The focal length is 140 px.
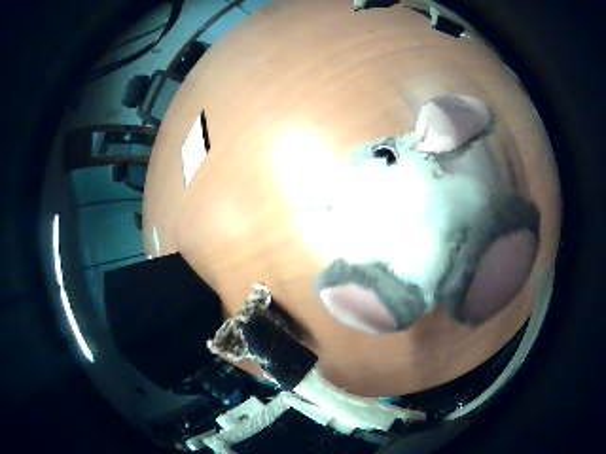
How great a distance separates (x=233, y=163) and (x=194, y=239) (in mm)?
238

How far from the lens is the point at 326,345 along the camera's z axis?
17.3 cm

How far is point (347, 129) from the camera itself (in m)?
0.13

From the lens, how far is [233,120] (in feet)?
0.68

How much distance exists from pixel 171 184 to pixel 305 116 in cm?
51.4

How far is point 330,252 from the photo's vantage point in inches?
6.20

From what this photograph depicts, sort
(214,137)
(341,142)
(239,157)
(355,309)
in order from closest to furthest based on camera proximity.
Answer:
(355,309) < (341,142) < (239,157) < (214,137)

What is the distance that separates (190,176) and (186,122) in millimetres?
228

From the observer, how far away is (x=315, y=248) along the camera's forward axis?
6.51 inches

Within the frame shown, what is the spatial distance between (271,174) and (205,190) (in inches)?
7.13

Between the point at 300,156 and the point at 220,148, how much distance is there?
0.18m

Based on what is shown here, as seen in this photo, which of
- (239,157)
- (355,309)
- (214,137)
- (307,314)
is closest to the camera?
(355,309)

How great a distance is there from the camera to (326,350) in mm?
175

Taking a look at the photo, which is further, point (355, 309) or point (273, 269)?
point (273, 269)

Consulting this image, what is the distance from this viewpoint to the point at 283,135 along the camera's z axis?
0.549 feet

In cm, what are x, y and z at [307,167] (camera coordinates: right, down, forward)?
(0.9, -6.4, 15.8)

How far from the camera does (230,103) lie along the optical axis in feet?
0.69

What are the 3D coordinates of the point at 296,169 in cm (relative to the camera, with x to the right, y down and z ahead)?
(-0.4, -6.5, 16.5)

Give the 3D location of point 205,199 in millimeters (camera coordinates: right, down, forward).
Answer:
(-199, -50, 265)

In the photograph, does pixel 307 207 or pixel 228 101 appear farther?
pixel 228 101

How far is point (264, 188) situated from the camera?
18.9 cm

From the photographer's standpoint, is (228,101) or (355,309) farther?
(228,101)

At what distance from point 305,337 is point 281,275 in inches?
4.55
